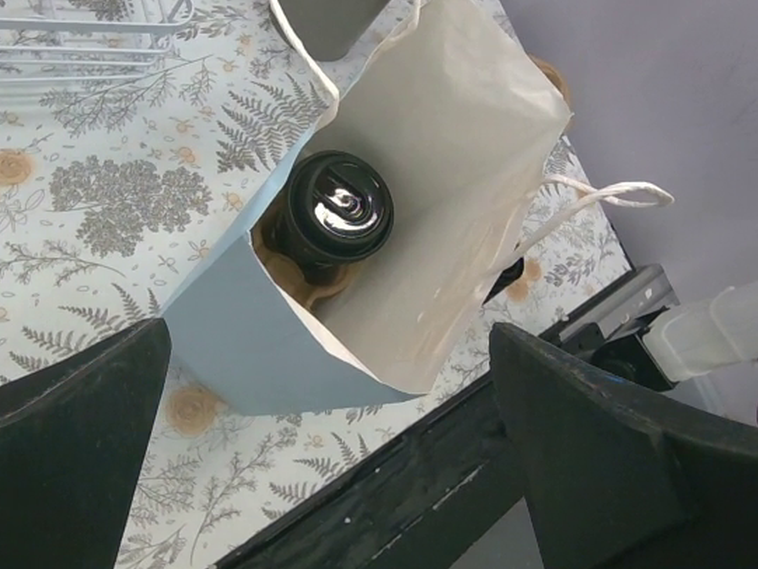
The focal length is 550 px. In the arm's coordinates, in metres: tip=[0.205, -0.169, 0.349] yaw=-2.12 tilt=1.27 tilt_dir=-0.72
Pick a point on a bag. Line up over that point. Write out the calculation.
Bag: pixel (450, 112)
Going straight down, the gripper lands at: (120, 419)
Error right in the picture ≈ 0.152 m
Error up in the picture ≈ 0.195 m
Picture right, in the arm's axes = (cos(yaw), sin(yaw)) = (cos(-2.12), sin(-2.12)) = (-0.522, -0.853)
Picture up, in the arm's axes = (-sin(yaw), cos(yaw)) = (0.853, -0.522)
Move = error right × picture right + error up × picture up = 0.152 × (-0.522, -0.853) + 0.195 × (0.853, -0.522) = (0.087, -0.231) m
Goal = tip + move = (0.205, -0.169) + (0.087, -0.231) = (0.292, -0.400) m
Length of the move = √(0.087² + (-0.231)²) = 0.247 m
Lined up to begin with (within 0.02 m)? 0.247 ≥ 0.02, so no
